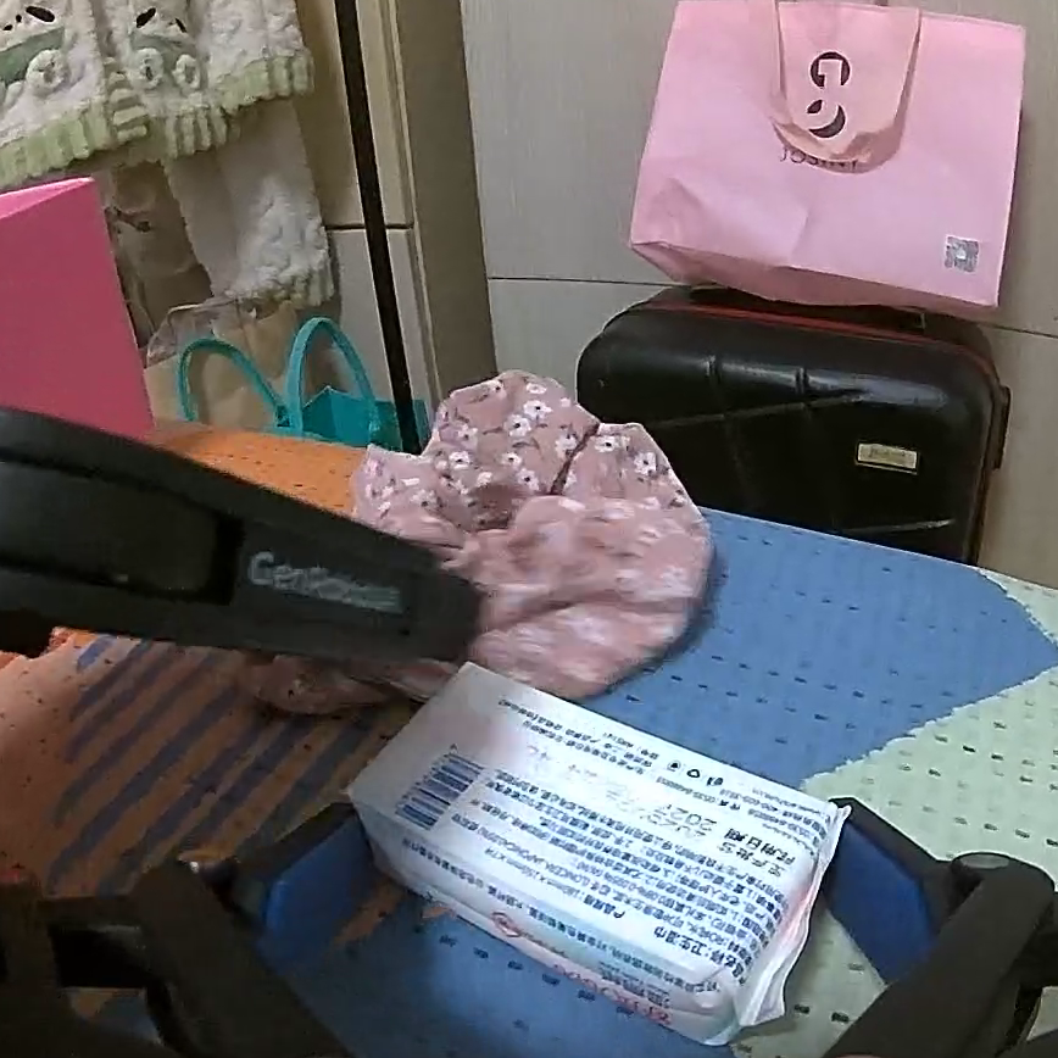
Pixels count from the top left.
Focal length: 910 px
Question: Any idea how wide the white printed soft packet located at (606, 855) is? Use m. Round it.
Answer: 0.04 m

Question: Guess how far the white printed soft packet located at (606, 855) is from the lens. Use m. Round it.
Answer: 0.13 m

